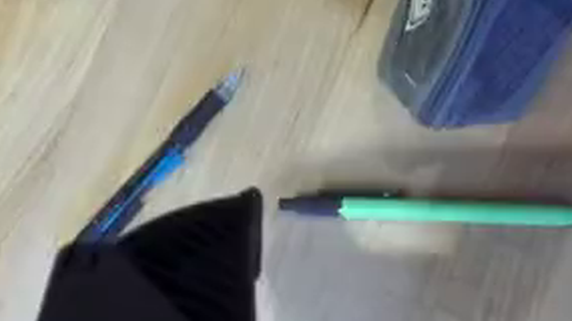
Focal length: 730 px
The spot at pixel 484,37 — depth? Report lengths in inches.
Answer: 11.4
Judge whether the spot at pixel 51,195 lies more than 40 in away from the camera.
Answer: no
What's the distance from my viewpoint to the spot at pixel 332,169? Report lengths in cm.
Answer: 38.0
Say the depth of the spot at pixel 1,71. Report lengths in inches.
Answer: 17.0
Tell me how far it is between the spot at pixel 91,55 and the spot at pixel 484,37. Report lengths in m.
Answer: 0.230
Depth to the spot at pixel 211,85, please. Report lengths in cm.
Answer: 40.1
